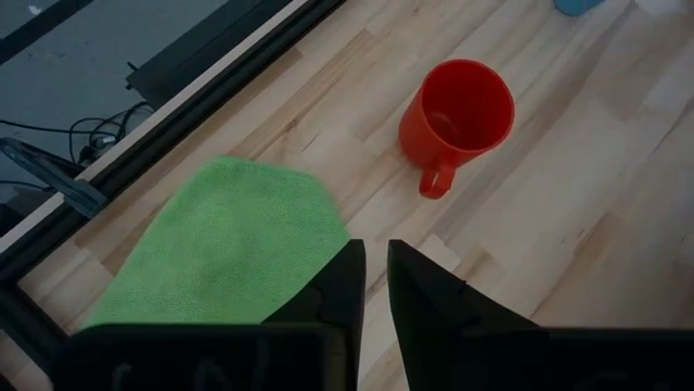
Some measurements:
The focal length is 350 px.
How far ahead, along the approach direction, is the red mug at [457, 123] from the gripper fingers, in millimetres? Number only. 287
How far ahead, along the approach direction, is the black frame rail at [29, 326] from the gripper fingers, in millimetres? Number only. 144
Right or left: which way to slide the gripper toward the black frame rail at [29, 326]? left
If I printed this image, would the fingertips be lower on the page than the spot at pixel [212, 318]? no
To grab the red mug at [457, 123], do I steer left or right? right
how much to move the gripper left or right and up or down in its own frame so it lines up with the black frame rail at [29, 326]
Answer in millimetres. left 283, then down 148
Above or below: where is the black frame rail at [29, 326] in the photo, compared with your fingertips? below
